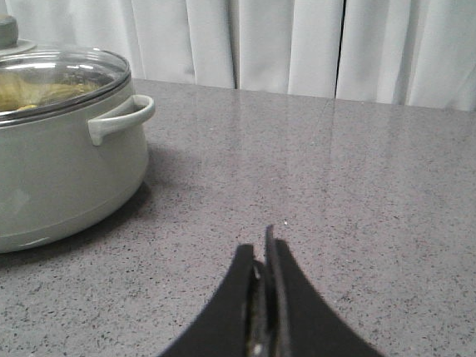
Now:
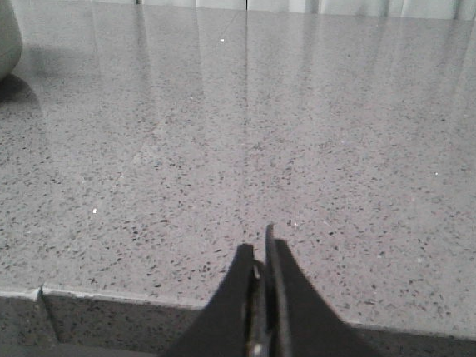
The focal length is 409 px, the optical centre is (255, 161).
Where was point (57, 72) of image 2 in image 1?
[172, 181]
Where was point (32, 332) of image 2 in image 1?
out of view
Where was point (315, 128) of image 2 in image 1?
[401, 275]
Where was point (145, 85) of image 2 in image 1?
[245, 202]
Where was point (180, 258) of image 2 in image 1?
out of view
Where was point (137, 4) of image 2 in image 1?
[236, 89]
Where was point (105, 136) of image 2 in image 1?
[214, 268]
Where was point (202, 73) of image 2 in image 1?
[295, 189]
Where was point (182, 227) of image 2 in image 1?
out of view
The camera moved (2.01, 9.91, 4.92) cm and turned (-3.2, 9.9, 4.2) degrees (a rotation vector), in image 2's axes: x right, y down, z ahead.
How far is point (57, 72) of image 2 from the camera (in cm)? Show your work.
Match in image 1: (172, 181)
Lens distortion: small
Without the rotation = (172, 181) rotated by (3.2, -9.9, -4.2) degrees = (96, 168)
Shift in y = 168 − 72 = 96 px
Pixels from centre = 168 − 161 = 7 px
Depth = (focal length × move down − pixels from centre × move ahead) ÷ shift = (409 × 9.91 − 7 × 4.92) ÷ 96 = (4053.19 − 34.44) ÷ 96 = 4018.75 ÷ 96 = 41.9 cm
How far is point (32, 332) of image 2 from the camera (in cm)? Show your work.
Match in image 1: out of view, so can't triangulate
Estimated depth ≈ 19.9 cm
